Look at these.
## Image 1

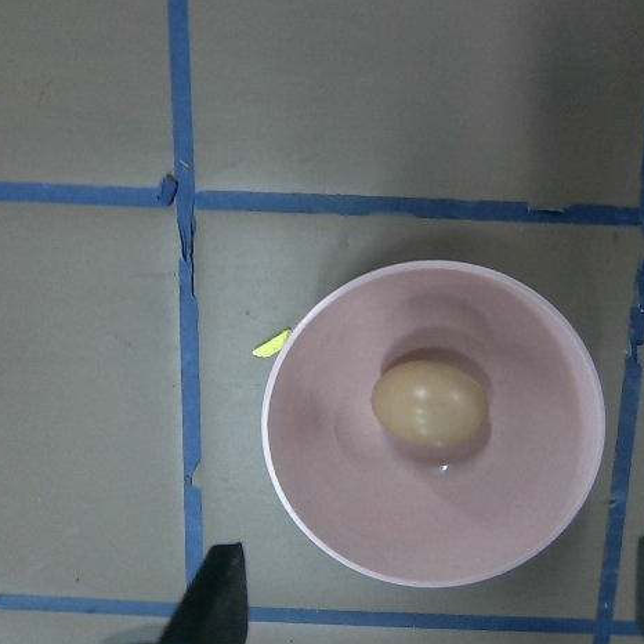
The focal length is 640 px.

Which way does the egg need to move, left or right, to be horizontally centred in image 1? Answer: left
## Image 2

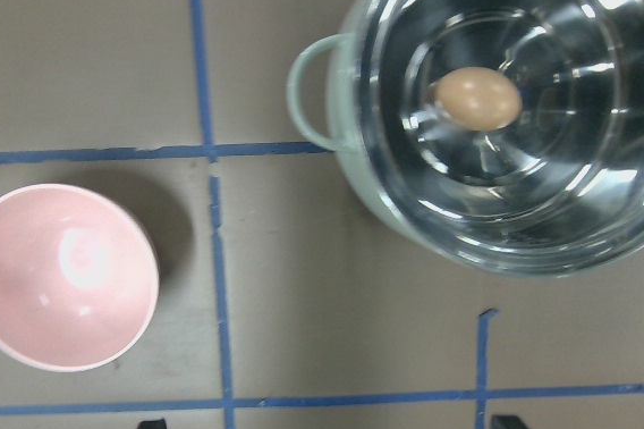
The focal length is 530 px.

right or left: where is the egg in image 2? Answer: right
